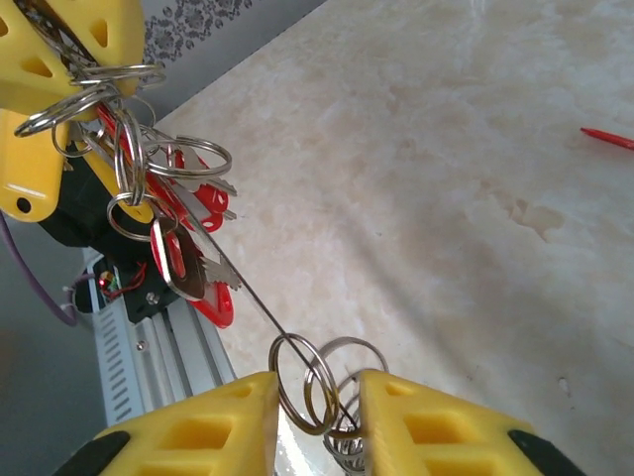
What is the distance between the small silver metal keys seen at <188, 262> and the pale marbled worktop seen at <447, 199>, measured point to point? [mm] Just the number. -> 283
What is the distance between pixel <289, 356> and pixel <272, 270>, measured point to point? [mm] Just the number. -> 90
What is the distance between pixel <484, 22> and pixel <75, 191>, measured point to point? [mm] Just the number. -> 484
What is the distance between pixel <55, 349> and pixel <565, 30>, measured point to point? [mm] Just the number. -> 654
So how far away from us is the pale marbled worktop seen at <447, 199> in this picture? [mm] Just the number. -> 350
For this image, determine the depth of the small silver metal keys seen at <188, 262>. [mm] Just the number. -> 117
